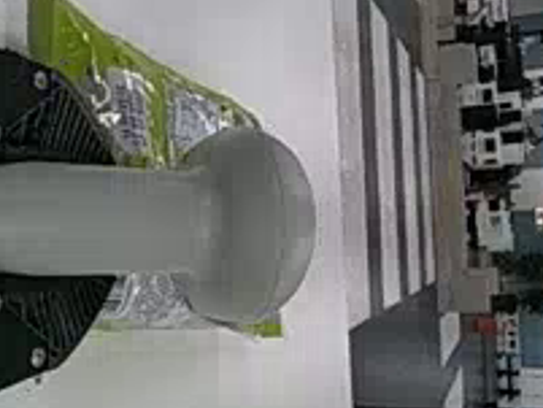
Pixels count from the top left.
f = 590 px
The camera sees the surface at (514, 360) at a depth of 13.72 m.
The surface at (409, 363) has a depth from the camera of 4.86 m.
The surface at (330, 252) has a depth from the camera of 0.68 m.
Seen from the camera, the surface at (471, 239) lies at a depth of 9.16 m.
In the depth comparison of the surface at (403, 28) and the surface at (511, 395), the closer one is the surface at (403, 28).
